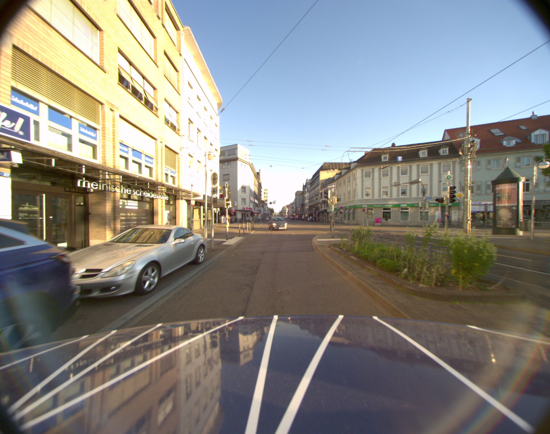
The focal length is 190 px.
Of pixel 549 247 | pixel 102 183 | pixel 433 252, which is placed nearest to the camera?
pixel 433 252

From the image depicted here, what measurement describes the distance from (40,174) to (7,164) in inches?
115

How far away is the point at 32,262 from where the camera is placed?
1996 millimetres

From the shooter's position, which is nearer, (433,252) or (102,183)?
(433,252)

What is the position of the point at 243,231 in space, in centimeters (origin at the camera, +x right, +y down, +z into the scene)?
(-343, 131, 2026)

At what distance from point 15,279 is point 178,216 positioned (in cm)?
1408

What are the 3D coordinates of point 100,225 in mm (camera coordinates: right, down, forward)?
(-7598, 275, 8364)

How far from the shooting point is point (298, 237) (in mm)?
14680

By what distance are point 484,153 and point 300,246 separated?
3772 cm

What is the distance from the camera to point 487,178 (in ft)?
97.2

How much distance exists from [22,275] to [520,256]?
13.6 meters

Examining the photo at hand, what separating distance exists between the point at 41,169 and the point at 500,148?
47904 millimetres

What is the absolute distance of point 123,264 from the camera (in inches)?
145

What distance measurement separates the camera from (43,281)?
6.56 feet

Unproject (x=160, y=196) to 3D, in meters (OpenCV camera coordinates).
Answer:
(-7.41, -1.43, 12.41)

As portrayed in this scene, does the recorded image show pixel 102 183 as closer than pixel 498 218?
Yes

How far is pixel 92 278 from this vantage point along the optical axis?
10.7 ft

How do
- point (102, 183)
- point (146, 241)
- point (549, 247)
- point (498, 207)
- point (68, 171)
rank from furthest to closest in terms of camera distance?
point (498, 207), point (549, 247), point (102, 183), point (68, 171), point (146, 241)

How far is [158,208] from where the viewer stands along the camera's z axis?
40.0 ft

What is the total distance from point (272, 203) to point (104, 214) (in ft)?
145

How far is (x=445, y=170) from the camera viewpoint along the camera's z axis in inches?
1255

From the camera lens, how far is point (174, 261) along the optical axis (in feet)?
15.7

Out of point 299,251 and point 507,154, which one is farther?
point 507,154
